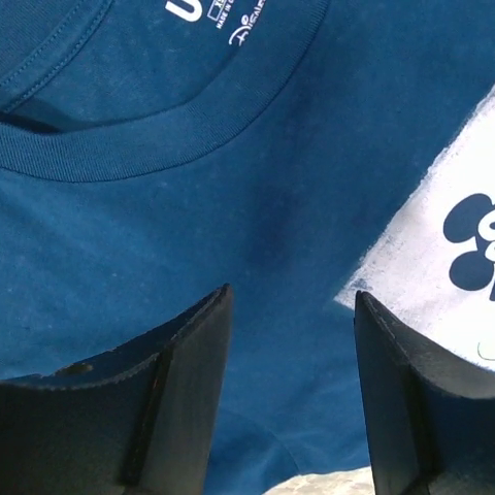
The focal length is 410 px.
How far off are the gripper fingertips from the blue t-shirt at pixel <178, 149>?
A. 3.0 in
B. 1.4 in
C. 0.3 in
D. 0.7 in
A
